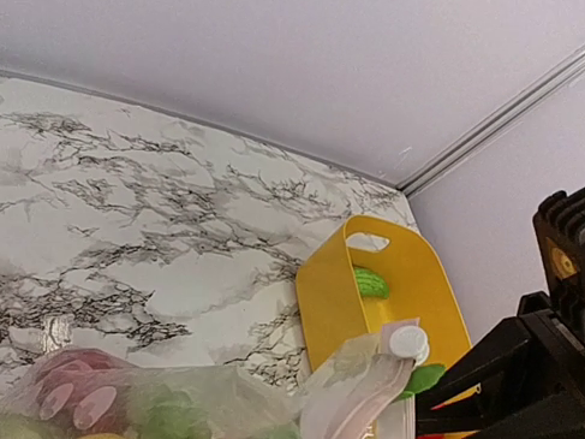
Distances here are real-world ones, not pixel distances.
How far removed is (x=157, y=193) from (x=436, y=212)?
0.622 metres

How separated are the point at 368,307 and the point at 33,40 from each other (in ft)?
1.986

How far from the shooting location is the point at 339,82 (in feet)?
2.050

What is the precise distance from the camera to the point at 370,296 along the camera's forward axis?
598 millimetres

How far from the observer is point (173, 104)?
58.2 cm

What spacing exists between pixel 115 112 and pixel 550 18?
0.721 m

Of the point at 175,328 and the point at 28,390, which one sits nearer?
the point at 28,390

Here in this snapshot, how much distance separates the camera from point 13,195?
35.2cm

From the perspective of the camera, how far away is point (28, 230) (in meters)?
0.345

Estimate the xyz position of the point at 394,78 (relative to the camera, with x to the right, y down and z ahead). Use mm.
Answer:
(168, -237, 639)

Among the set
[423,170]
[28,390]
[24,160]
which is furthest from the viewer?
[423,170]

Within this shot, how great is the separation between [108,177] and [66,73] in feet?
0.602

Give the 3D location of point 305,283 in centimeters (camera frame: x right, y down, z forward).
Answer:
(1.7, 8.0, 50.6)

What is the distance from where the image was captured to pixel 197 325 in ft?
1.347

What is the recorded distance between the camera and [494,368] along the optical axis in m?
0.161

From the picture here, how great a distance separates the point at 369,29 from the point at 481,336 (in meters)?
0.604

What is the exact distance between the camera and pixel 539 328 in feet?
0.535

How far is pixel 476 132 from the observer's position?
0.794 metres

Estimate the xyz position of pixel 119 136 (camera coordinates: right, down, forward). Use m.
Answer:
(-0.221, -0.108, 0.482)

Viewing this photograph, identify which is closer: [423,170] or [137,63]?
[137,63]

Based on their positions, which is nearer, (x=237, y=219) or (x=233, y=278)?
(x=233, y=278)

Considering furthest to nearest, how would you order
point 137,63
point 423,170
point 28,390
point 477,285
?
1. point 423,170
2. point 477,285
3. point 137,63
4. point 28,390

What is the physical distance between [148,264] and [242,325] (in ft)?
0.410
